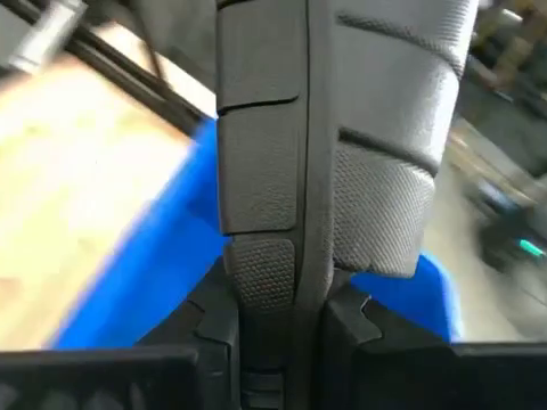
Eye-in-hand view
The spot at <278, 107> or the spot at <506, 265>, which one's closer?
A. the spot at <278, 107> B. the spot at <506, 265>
A. the spot at <278, 107>
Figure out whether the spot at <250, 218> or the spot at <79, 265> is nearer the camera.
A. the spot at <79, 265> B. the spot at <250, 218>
B. the spot at <250, 218>
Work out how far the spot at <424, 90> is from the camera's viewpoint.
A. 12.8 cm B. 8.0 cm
B. 8.0 cm
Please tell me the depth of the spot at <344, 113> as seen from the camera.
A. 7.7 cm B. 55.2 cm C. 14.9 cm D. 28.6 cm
A. 7.7 cm
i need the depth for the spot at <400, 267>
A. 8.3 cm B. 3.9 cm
A. 8.3 cm
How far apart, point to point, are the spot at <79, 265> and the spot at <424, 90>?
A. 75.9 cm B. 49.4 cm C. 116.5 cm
B. 49.4 cm
